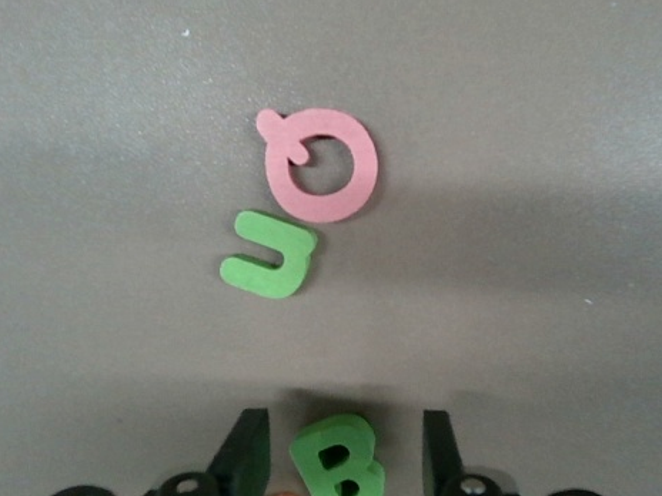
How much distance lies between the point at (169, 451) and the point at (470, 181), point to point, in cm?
13.0 centimetres
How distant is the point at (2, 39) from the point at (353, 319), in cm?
13.3 centimetres
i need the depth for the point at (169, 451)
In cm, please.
18.4 centimetres
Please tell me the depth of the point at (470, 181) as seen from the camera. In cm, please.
16.4 centimetres
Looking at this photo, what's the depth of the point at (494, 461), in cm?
17.6 centimetres
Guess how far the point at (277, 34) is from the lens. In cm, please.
16.3 centimetres
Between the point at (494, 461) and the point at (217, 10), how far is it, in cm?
16.4 centimetres
